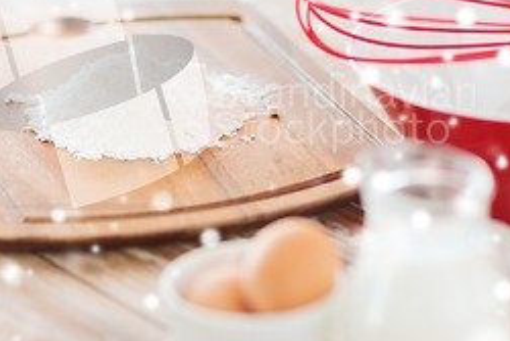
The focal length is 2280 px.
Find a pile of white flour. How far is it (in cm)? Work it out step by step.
Pixel: (143, 113)
Edges: (27, 117), (274, 105)
Size in the image = √((274 − 27)² + (117 − 105)²) = 247 px
Physical size ≈ 13.8 cm
Depth = focal length × physical size / size in the image = 2280 × 13.8 / 247 = 127.4 cm
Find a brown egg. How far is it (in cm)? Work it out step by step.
Pixel: (288, 266)
Edges: (245, 299), (329, 235)
Size in the image = √((329 − 245)² + (299 − 235)²) = 106 px
Physical size ≈ 4.6 cm
Depth = focal length × physical size / size in the image = 2280 × 4.6 / 106 = 98.9 cm
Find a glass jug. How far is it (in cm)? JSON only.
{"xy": [435, 288], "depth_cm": 96.8}
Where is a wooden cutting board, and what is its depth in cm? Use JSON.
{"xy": [131, 190], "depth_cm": 120.6}
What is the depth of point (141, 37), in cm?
140.2
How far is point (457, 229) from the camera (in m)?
0.972
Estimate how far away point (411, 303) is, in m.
0.971
